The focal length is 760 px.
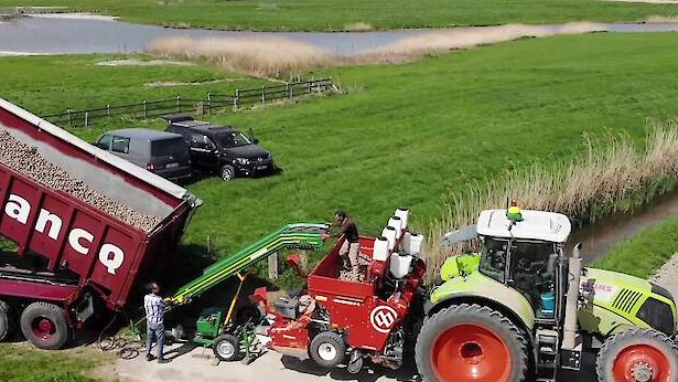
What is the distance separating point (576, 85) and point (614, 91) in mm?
2523

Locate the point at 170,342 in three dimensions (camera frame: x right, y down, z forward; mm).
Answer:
(-3041, 2731, 13512)

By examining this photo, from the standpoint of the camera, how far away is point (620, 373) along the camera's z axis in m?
11.3

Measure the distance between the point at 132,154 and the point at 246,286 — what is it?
8720mm

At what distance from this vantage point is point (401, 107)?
36.5m

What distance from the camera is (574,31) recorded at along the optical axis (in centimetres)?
7642

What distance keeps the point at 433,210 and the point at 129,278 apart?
10725 millimetres

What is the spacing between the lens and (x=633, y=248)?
1889cm

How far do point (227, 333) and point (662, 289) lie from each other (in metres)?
7.29

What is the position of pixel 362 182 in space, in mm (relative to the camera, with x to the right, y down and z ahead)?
(710, -252, 23604)

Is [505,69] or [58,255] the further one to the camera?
[505,69]

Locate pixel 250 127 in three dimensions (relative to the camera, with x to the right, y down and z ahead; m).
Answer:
(-3.72, -2.66, 31.97)

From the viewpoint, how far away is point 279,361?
1276 cm

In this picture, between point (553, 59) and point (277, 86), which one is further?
point (553, 59)

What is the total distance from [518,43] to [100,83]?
3628 centimetres

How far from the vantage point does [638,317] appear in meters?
11.8

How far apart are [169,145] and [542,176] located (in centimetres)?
1142

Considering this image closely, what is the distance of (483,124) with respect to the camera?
107ft

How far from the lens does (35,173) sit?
45.8 ft

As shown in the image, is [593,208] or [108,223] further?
[593,208]

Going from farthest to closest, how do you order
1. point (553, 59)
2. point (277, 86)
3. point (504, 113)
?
point (553, 59) → point (277, 86) → point (504, 113)

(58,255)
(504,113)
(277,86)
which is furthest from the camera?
(277,86)

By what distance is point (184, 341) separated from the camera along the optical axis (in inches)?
534
